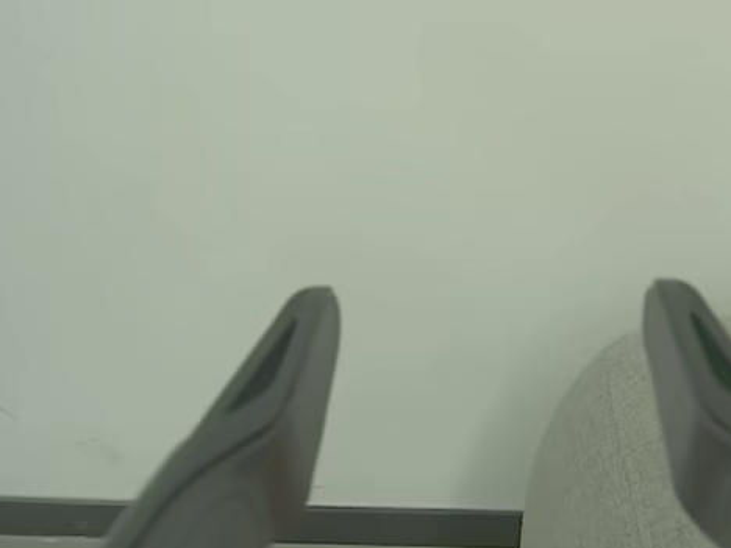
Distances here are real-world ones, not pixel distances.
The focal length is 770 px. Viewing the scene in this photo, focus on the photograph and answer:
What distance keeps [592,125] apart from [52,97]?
35.7 centimetres

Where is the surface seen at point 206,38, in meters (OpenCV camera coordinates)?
(-0.098, -0.149, 0.497)

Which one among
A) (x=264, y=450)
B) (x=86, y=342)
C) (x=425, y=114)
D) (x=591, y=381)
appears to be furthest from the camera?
(x=86, y=342)

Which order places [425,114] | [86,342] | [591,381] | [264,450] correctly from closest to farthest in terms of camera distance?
[264,450], [591,381], [425,114], [86,342]

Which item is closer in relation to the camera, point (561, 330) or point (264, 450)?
point (264, 450)

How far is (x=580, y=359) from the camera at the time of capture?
1.913 feet

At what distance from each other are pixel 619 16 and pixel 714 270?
0.20 m

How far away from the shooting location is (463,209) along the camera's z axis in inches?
20.93

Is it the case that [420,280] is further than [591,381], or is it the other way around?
[420,280]

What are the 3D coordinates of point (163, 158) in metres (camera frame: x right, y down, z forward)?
(-0.137, -0.080, 0.546)

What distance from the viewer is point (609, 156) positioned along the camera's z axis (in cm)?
49.6

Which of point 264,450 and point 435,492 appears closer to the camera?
point 264,450

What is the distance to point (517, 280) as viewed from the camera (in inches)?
21.80

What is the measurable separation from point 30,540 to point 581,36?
2.197 feet

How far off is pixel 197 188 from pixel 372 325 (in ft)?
0.53

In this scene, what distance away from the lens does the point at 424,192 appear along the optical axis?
0.53m

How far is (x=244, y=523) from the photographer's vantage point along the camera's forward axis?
7.8 cm

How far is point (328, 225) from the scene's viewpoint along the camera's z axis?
55.4cm

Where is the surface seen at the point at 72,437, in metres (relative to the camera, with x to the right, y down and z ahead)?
(-0.253, 0.143, 0.701)

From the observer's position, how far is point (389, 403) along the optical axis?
632 mm

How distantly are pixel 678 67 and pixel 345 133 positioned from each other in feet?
0.71

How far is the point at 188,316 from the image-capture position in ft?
2.01

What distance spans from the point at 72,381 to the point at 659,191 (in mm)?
490
